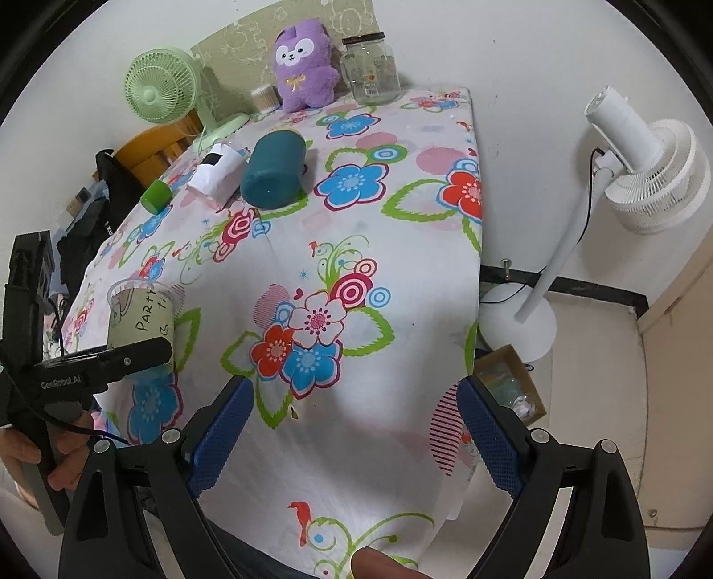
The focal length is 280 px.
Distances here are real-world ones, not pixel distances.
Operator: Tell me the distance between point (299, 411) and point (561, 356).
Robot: approximately 95.7 cm
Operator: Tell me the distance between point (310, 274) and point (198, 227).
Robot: approximately 20.6 cm
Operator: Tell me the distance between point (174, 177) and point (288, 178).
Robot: approximately 44.5 cm
